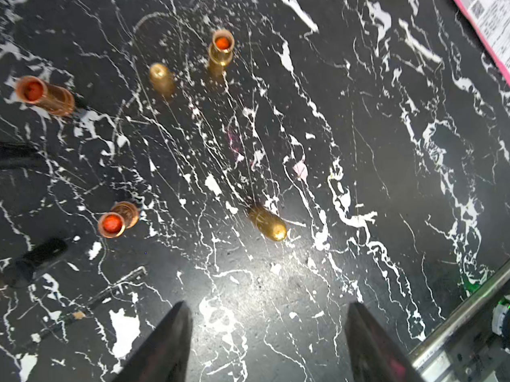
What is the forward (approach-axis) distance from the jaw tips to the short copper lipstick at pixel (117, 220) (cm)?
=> 8.7 centimeters
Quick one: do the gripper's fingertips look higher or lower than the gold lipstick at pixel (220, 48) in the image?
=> Lower
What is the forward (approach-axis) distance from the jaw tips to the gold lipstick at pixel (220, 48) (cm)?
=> 16.2 centimeters
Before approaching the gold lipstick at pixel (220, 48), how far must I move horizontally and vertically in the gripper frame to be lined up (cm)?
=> Left 4.0 centimeters and up 6.8 centimeters
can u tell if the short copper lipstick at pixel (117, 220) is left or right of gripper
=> Left
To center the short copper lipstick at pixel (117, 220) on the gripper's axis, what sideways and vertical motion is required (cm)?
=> Left 10.5 centimeters and down 2.8 centimeters
